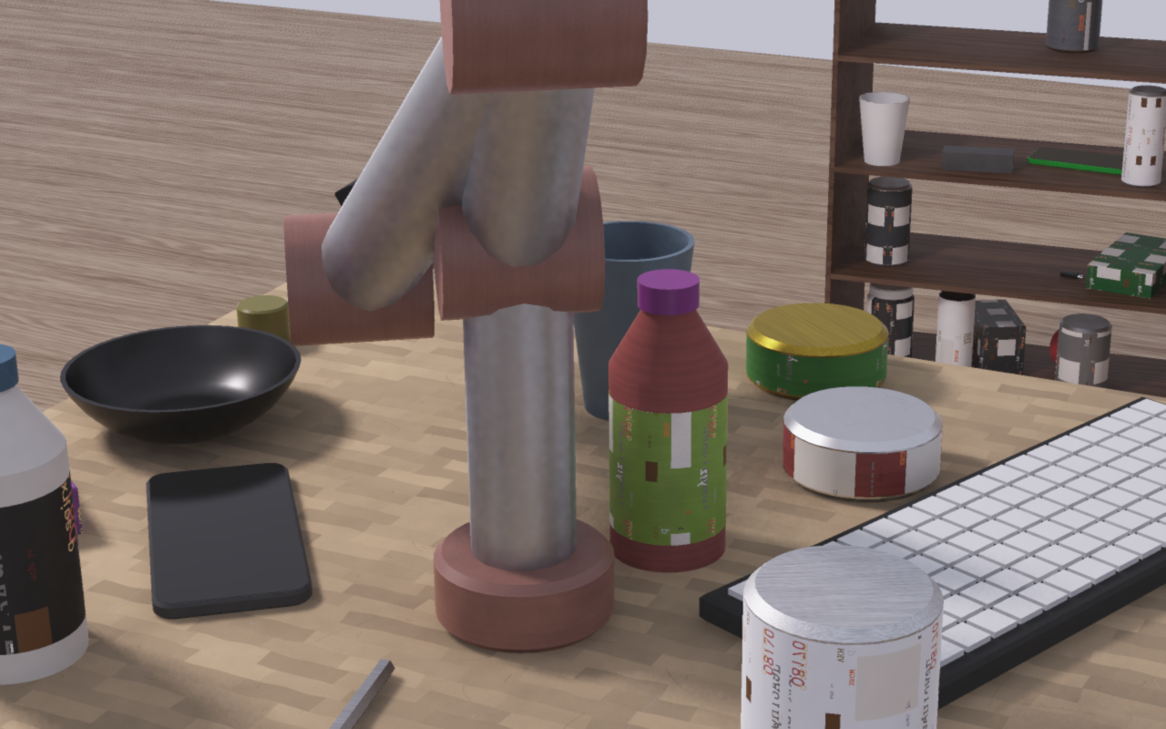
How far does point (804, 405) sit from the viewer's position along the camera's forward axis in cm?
112.4

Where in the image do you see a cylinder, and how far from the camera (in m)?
(265,314), 1.296 m

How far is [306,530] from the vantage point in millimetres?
1067

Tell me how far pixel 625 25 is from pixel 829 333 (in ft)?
1.693

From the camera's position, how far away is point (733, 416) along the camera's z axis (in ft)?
3.941

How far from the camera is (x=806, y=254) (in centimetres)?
415.6

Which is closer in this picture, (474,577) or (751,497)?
(474,577)

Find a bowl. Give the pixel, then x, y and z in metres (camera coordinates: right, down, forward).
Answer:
(181, 381), at (-0.241, 0.010, 1.240)

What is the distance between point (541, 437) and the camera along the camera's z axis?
924 millimetres

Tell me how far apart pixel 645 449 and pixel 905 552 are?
0.135 meters

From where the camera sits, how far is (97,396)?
120.2 cm

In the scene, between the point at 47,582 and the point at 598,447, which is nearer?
the point at 47,582

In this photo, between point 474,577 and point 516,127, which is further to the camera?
point 474,577

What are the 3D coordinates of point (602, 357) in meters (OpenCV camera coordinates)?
(0.011, -0.004, 1.180)

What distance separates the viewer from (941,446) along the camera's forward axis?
3.654ft

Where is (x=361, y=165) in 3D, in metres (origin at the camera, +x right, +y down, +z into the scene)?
(-0.516, -0.463, 4.806)

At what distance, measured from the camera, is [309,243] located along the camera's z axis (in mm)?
994

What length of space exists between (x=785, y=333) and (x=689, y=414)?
253 millimetres

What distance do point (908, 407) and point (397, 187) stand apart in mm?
365
